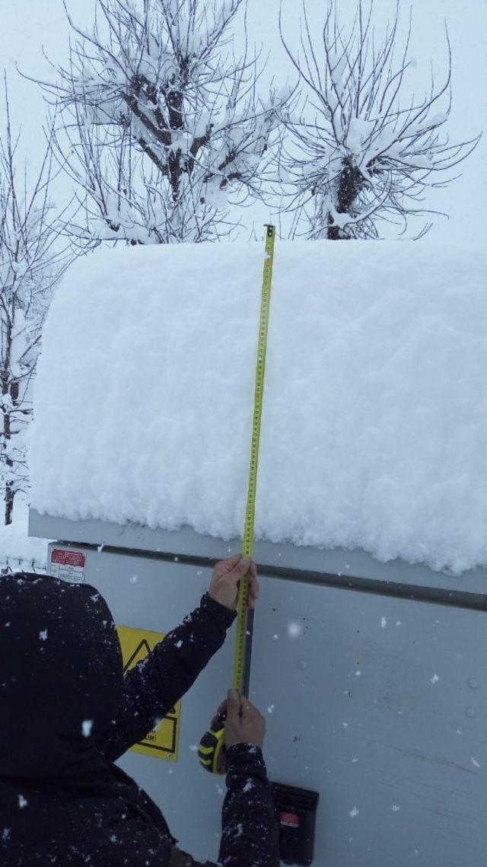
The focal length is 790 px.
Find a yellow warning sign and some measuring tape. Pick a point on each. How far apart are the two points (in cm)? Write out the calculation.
Yellow warning sign: pixel (170, 721), depth ~ 140.6 cm
Measuring tape: pixel (245, 619), depth ~ 131.2 cm
Offset across the image ~ 24.2 cm
Depth offset = 140.6 - 131.2 = 9.4 cm
Total distance = sqrt(offset across the image**2 + depth offset**2) = sqrt(24.2**2 + 9.4**2) = 26.0 cm
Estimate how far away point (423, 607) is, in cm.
121.0
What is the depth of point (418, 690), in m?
1.217
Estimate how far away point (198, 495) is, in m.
1.331
